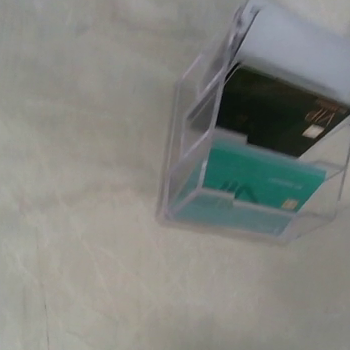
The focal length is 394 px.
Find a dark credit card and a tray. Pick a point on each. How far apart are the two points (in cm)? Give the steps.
Dark credit card: at (277, 111), depth ≈ 23.0 cm
Tray: at (187, 152), depth ≈ 22.9 cm
Offset in the image plane ≈ 5.8 cm
Depth offset = 23.0 − 22.9 = 0.1 cm
Total distance = √(offset in the image plane² + depth offset²) = √(5.8² + 0.1²) = 5.8 cm
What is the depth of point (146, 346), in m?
0.240
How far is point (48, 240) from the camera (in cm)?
22.0
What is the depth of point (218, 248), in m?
0.266
